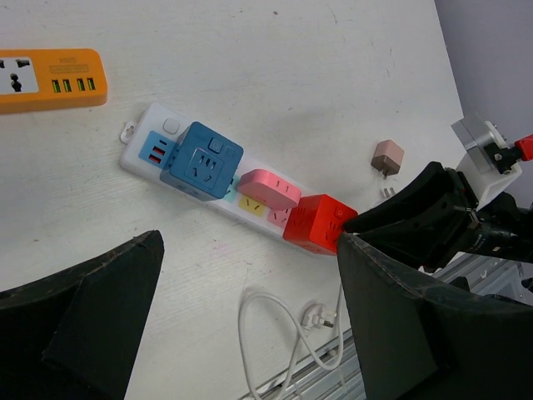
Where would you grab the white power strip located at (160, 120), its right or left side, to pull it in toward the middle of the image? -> Right
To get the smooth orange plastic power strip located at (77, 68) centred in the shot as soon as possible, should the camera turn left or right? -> Left
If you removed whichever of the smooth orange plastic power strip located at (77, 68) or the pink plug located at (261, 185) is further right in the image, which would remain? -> The smooth orange plastic power strip
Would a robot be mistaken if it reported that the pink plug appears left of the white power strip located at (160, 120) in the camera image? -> Yes
